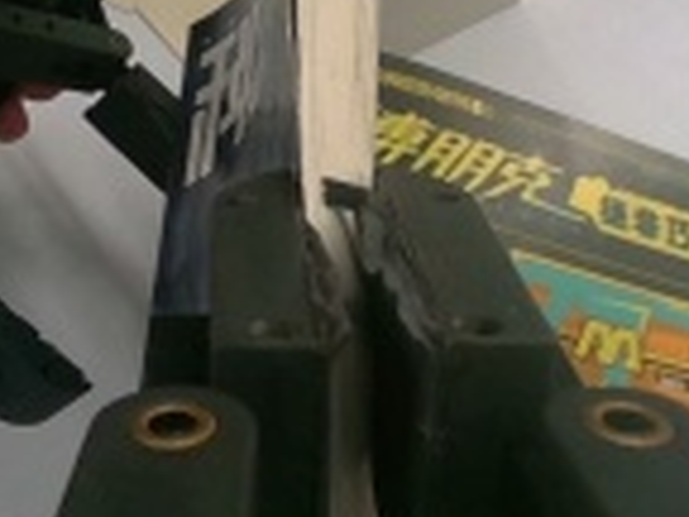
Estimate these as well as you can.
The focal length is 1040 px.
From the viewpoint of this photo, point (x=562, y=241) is 351 mm away.
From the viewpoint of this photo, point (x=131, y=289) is 339 mm away.
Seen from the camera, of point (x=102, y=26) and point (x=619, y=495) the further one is point (x=102, y=26).
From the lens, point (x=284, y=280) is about 87 mm away.
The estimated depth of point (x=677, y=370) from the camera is 332 mm.
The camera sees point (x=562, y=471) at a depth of 70 mm.
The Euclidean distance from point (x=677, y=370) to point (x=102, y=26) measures 204 mm.
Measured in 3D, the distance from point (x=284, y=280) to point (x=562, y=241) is 275 mm.
